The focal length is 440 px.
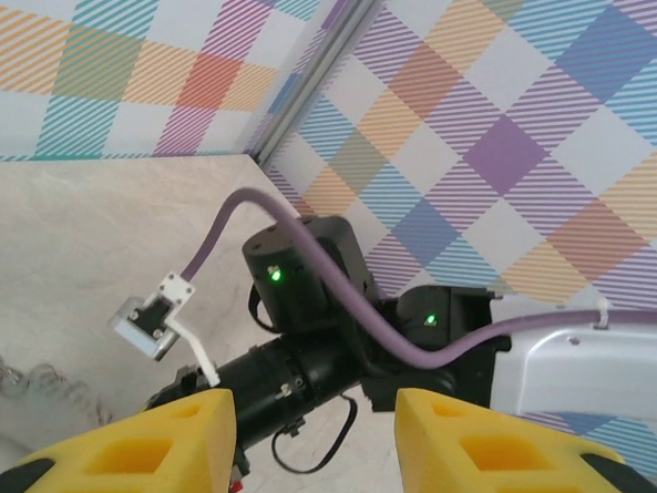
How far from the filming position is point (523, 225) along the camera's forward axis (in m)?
0.68

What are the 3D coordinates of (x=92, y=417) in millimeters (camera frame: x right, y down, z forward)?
(-198, 143, 354)

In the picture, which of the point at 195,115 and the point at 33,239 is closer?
the point at 33,239

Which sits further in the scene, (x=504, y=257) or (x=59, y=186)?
(x=504, y=257)

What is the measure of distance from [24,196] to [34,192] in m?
0.01

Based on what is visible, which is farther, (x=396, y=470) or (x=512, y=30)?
(x=512, y=30)

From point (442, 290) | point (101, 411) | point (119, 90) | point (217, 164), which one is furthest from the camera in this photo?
point (217, 164)

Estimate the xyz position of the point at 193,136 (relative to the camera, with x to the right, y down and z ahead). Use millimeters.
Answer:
(-221, -180, 703)

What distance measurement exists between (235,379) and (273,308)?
5.1cm

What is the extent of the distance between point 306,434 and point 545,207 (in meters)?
0.47

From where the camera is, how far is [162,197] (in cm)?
59.4

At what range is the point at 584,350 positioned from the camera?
0.782 ft

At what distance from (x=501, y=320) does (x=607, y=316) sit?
56mm

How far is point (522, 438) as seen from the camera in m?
0.07

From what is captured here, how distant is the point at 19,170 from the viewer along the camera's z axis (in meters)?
0.48

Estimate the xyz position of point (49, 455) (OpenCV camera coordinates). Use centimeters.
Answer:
(-4.2, 3.2, 6.3)

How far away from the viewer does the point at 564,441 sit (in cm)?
6.9

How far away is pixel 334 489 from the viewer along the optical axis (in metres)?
0.45

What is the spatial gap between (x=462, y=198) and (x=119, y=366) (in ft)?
1.81

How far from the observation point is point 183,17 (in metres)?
0.52

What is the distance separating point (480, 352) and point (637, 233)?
499 millimetres

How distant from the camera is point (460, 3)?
660mm

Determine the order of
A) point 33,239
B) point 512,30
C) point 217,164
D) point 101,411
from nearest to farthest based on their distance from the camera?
point 101,411 < point 33,239 < point 512,30 < point 217,164
